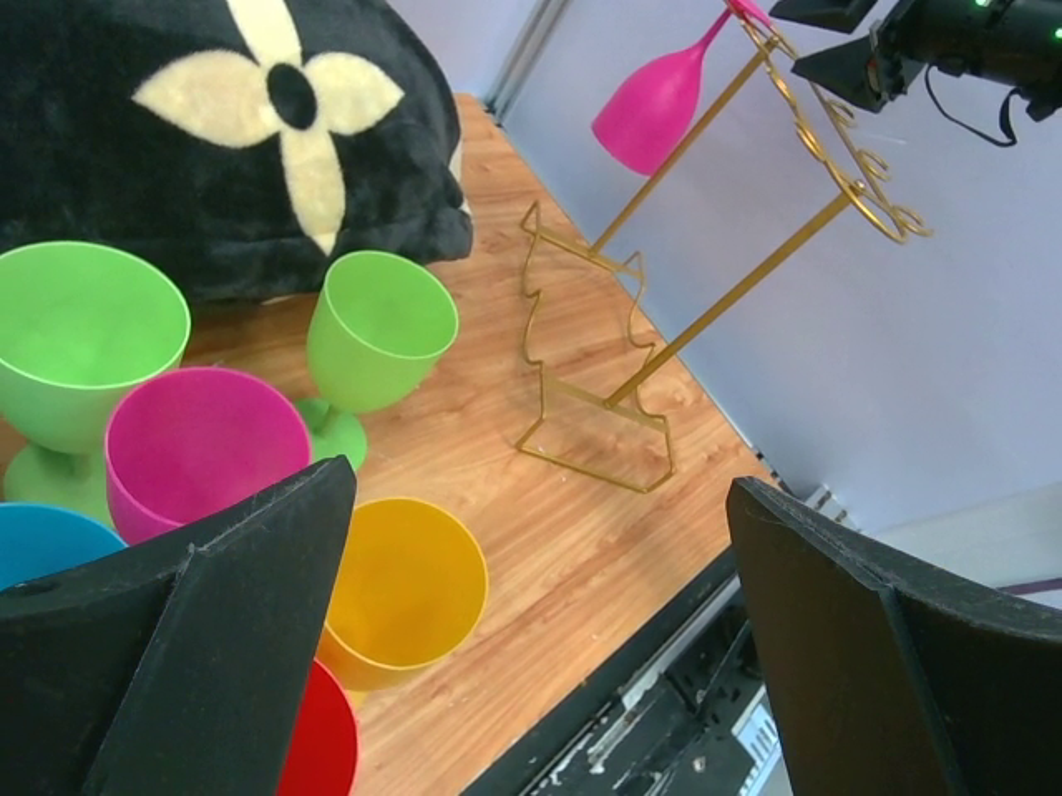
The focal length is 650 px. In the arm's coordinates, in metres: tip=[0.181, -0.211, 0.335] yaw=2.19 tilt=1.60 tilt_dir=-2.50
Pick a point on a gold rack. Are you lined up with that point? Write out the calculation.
Gold rack: pixel (860, 191)
Going straight down, the gripper lands at: (338, 684)
Error right in the picture ≈ 0.236 m
Error up in the picture ≈ 0.321 m
Picture right, in the arm's axes = (cos(yaw), sin(yaw)) = (cos(2.19), sin(2.19)) = (-0.580, 0.814)
Picture up, in the arm's axes = (-sin(yaw), cos(yaw)) = (-0.814, -0.580)
Move = error right · picture right + error up · picture up = 0.236 · (-0.580, 0.814) + 0.321 · (-0.814, -0.580) = (-0.398, 0.006) m
Goal = tip + move = (0.181, -0.211) + (-0.398, 0.006) = (-0.217, -0.205) m
Length of the move = √((-0.398)² + 0.006²) = 0.398 m
Lined up (within 0.02 m)? 0.398 ≥ 0.02, so no
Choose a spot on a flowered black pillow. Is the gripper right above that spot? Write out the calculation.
Flowered black pillow: pixel (238, 141)
Going straight down, the gripper lands at: (338, 684)
Error right in the picture ≈ -0.131 m
Error up in the picture ≈ 0.265 m
Picture right, in the arm's axes = (cos(yaw), sin(yaw)) = (cos(2.19), sin(2.19)) = (-0.580, 0.814)
Picture up, in the arm's axes = (-sin(yaw), cos(yaw)) = (-0.814, -0.580)
Move = error right · picture right + error up · picture up = -0.131 · (-0.580, 0.814) + 0.265 · (-0.814, -0.580) = (-0.140, -0.260) m
Goal = tip + move = (0.181, -0.211) + (-0.140, -0.260) = (0.041, -0.471) m
Length of the move = √((-0.140)² + (-0.260)²) = 0.295 m
Lined up (within 0.02 m)? 0.295 ≥ 0.02, so no
